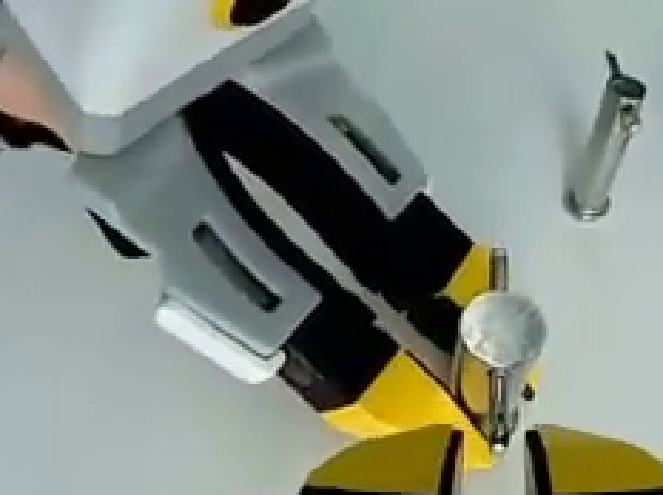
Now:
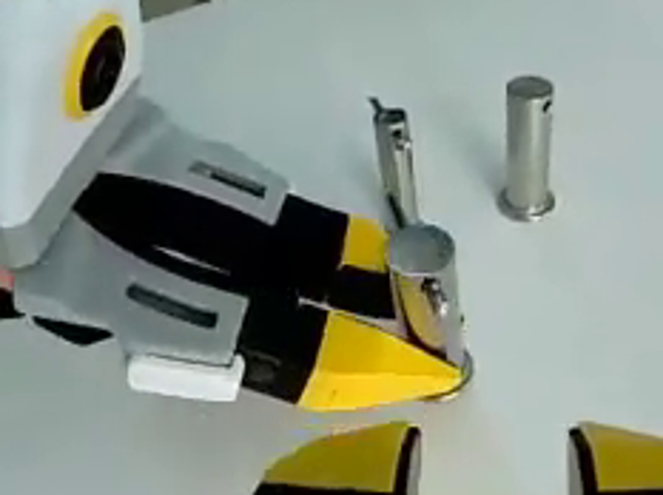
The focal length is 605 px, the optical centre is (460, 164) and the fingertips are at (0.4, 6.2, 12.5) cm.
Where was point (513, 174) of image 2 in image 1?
out of view
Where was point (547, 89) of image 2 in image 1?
out of view
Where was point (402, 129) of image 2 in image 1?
[634, 107]
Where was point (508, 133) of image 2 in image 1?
out of view
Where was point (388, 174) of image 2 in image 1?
[592, 153]
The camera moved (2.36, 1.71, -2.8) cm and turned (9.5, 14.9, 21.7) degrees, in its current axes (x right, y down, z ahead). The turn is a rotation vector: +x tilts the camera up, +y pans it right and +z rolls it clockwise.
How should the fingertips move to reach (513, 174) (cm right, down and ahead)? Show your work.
Match in image 1: out of view, so can't triangulate
Depth ≈ 26.5 cm
Right of the camera = (x − centre x) × depth ÷ focal length = (513 − 460) × 26.5 ÷ 605 = 2.3 cm
Down from the camera = (y − centre y) × depth ÷ focal length = (174 − 164) × 26.5 ÷ 605 = 0.4 cm
From the fingertips = (right, down, depth) − fingertips = (2.3, 0.4, 26.5) − (0.4, 6.2, 12.5) = (1.9, -5.8, 14.0) cm
Between the fingers? no
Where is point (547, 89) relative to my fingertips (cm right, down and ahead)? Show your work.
Match in image 1: out of view, so can't triangulate
Depth ≈ 24.1 cm
Right of the camera = (x − centre x) × depth ÷ focal length = (547 − 460) × 24.1 ÷ 605 = 3.5 cm
Down from the camera = (y − centre y) × depth ÷ focal length = (89 − 164) × 24.1 ÷ 605 = -3.0 cm
From the fingertips = (right, down, depth) − fingertips = (3.5, -3.0, 24.1) − (0.4, 6.2, 12.5) = (3.1, -9.2, 11.6) cm
Between the fingers? no
